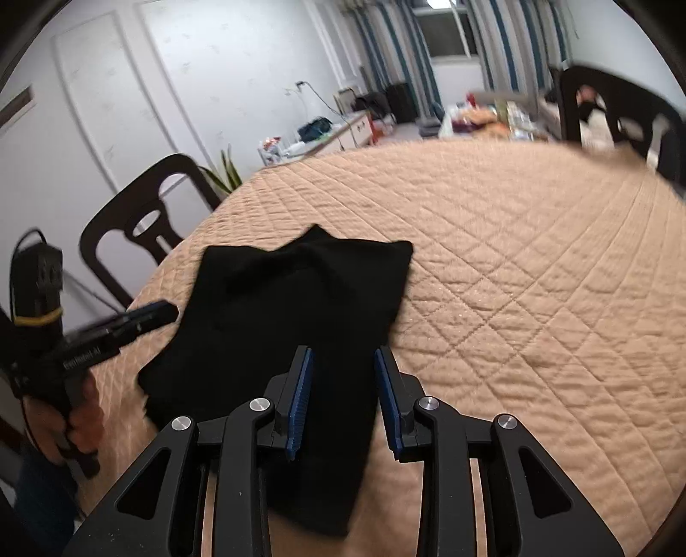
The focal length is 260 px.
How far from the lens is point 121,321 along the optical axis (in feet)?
0.477

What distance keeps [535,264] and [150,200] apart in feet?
2.440

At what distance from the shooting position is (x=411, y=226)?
0.774 feet

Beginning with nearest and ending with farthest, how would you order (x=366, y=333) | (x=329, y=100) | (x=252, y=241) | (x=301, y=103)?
(x=366, y=333), (x=252, y=241), (x=301, y=103), (x=329, y=100)

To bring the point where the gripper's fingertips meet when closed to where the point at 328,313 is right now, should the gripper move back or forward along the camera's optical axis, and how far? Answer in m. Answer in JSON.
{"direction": "forward", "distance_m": 0.041}

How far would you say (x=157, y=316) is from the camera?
0.176 m

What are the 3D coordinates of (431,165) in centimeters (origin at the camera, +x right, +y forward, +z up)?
(12.3, 31.7, 16.6)

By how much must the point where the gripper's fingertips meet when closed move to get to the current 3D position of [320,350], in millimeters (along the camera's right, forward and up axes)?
(-14, 26, -2)

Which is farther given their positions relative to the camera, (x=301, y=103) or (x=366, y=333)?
(x=301, y=103)

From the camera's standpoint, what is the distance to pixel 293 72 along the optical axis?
1814mm

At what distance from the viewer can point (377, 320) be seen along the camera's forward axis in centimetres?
16.0

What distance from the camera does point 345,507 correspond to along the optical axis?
0.095 m

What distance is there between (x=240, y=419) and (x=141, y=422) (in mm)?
210

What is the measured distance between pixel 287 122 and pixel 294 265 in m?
2.203

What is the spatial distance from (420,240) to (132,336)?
0.251 meters

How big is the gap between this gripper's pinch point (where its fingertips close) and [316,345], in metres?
0.034

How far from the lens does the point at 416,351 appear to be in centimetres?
15.1

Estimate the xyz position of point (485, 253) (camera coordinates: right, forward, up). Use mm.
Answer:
(113, 183, 26)

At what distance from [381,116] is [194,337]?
3.470 m

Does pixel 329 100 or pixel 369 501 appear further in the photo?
pixel 329 100

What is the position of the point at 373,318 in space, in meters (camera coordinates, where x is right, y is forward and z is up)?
(0.020, 0.161, -0.020)

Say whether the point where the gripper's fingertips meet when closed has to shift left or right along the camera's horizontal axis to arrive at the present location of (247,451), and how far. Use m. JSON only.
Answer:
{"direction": "left", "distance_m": 0.026}

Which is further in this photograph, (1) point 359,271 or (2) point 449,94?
(2) point 449,94

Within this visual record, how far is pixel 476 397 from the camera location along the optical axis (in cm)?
11.8

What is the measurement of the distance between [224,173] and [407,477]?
5.758 ft

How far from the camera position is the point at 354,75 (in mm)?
2776

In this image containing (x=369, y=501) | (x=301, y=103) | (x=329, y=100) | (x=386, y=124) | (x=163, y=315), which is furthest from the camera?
(x=386, y=124)
